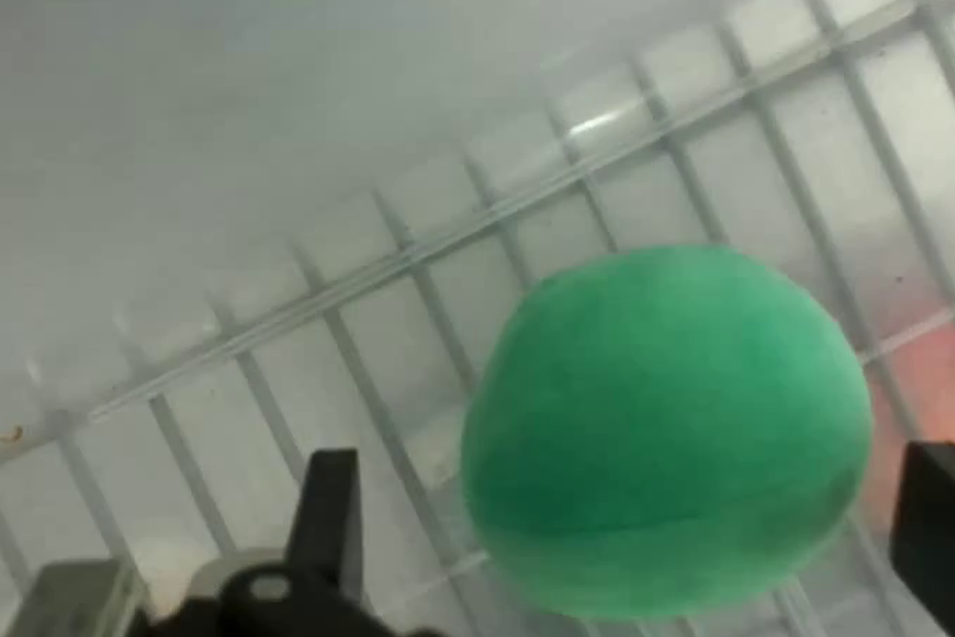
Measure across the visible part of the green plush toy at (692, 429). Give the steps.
Physical size ≈ 6.4 cm
Opposite edges: (460, 445), (872, 418)
Apparent size = √((872 − 460)² + (445 − 418)²) = 413 px
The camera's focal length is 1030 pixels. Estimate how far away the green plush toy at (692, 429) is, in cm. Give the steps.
Depth = focal length × physical size / apparent size = 1030 × 6.4 / 413 = 16.0 cm
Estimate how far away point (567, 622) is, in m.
0.209
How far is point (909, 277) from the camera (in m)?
0.211
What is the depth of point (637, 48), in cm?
20.8
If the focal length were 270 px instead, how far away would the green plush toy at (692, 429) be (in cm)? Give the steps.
Depth = focal length × physical size / apparent size = 270 × 6.4 / 413 = 4.2 cm
